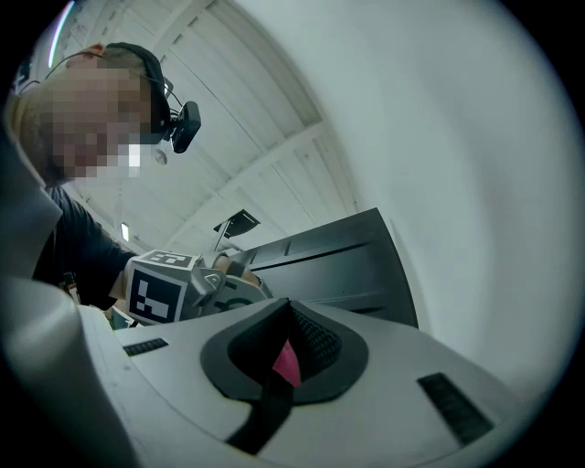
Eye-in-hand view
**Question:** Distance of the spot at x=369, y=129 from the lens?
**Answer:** Maybe 26.3 centimeters.

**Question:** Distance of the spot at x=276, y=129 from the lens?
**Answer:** Maybe 120.9 centimeters.

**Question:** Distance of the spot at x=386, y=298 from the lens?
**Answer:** Maybe 20.3 centimeters.

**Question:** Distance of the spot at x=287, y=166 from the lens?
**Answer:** Maybe 152.6 centimeters.

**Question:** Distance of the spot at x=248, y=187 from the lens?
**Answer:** Maybe 176.0 centimeters.

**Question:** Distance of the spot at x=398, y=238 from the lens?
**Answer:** Maybe 34.3 centimeters.

